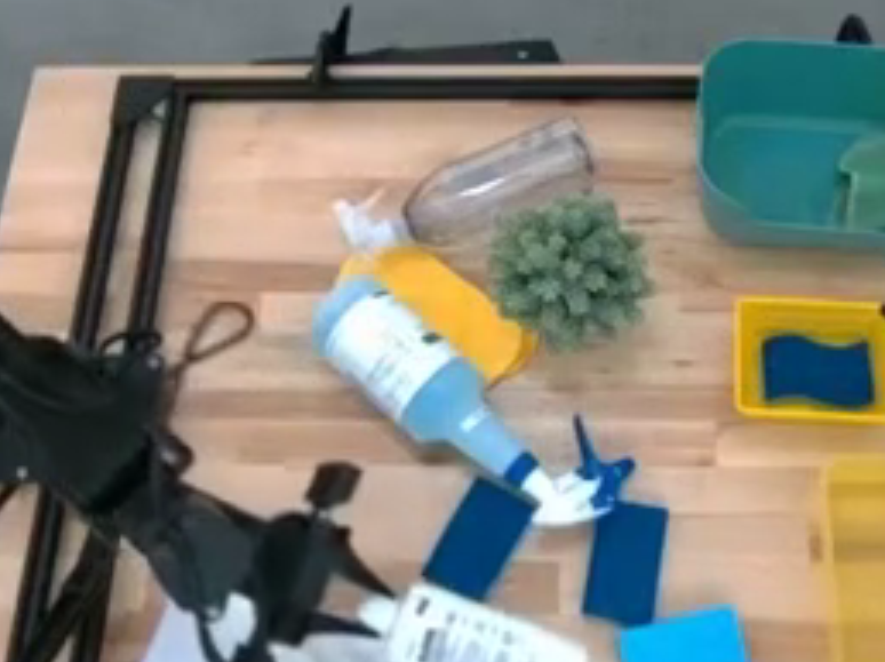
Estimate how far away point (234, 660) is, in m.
0.792
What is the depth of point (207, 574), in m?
0.705
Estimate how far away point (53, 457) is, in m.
0.734
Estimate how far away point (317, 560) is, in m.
0.760
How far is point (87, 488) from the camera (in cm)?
74.1
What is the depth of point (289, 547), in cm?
76.9
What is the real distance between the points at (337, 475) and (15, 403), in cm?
23.3
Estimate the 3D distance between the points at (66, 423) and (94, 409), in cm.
1.9
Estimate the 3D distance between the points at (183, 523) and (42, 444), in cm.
11.8
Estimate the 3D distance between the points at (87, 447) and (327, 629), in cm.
22.6
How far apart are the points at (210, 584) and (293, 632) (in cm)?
12.1
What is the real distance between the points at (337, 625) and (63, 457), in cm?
24.0
